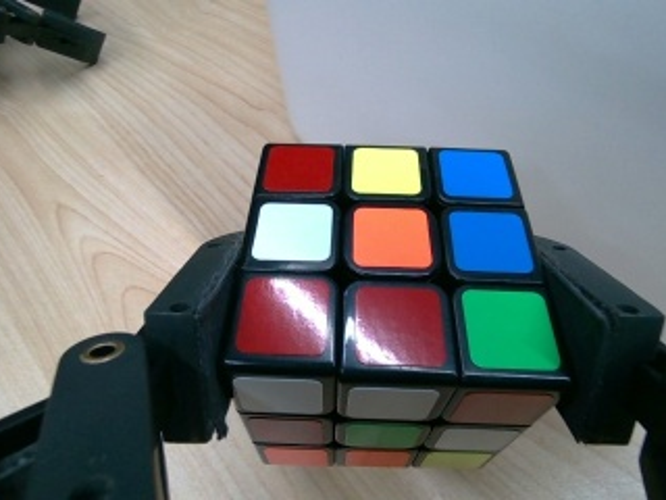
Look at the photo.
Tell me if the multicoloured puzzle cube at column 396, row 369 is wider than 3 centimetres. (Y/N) Y
